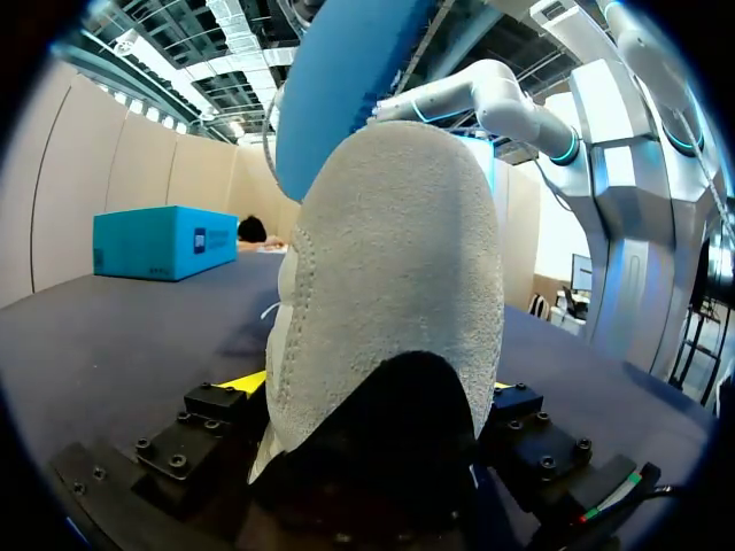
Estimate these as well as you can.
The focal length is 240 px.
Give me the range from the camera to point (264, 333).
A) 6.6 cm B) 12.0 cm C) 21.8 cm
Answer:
C
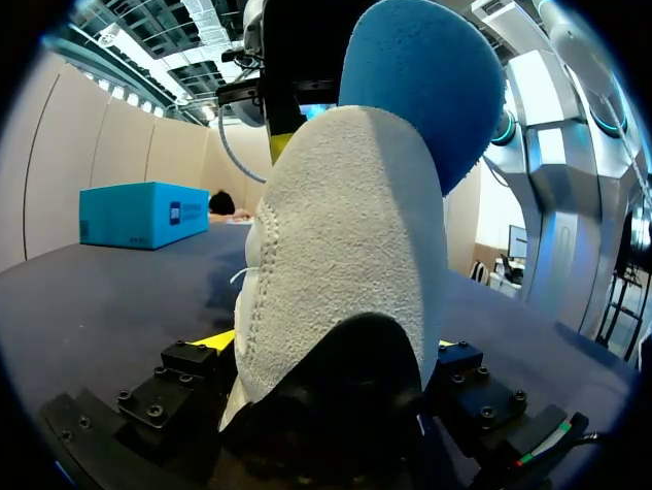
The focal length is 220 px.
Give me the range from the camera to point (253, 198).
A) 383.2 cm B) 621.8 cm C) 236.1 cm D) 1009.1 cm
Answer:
C
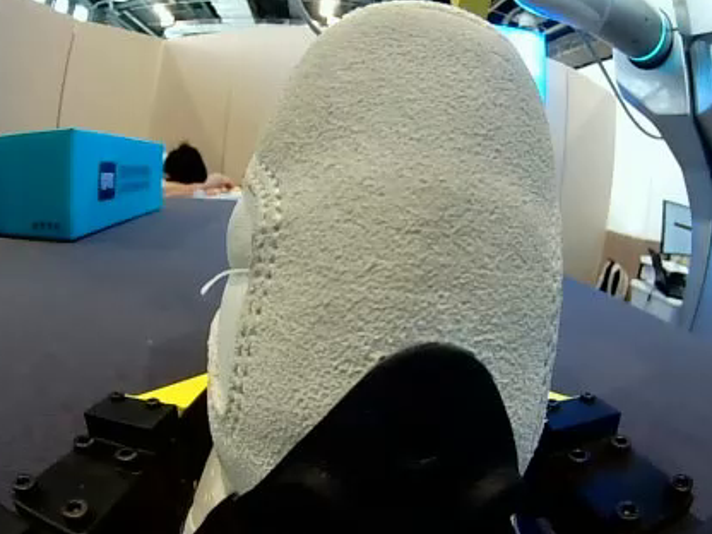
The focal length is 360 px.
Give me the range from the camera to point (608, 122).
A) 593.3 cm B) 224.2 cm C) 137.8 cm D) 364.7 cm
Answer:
B
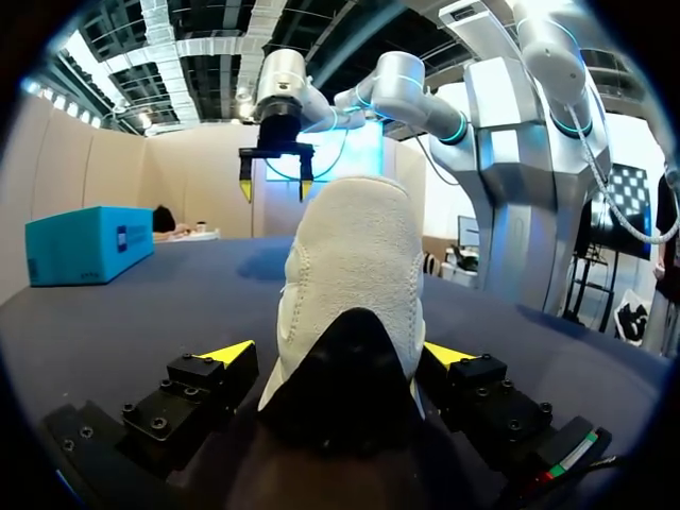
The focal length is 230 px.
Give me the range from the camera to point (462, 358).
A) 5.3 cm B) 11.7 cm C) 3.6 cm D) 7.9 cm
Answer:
D
